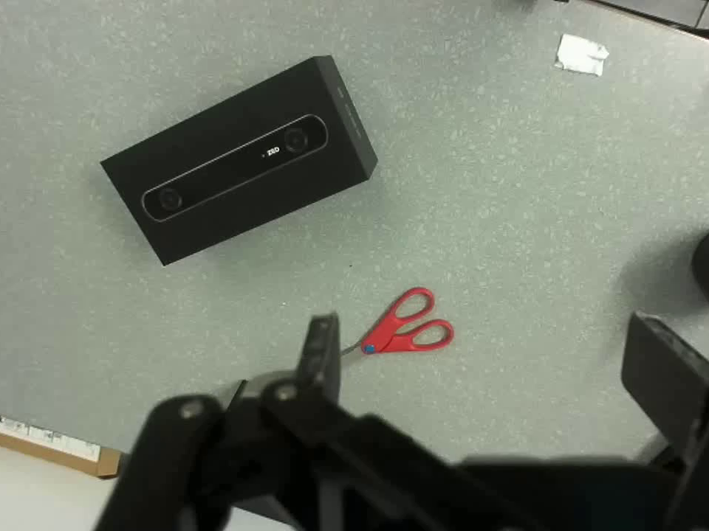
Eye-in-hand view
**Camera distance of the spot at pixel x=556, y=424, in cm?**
59.0 cm.

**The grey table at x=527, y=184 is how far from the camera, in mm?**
497 mm.

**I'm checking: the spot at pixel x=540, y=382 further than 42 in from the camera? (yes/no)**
No.

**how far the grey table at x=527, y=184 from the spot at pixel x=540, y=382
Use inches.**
8.6 in.

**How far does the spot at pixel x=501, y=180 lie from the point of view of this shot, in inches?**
19.6 in.

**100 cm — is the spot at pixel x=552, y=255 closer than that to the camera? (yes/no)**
Yes.

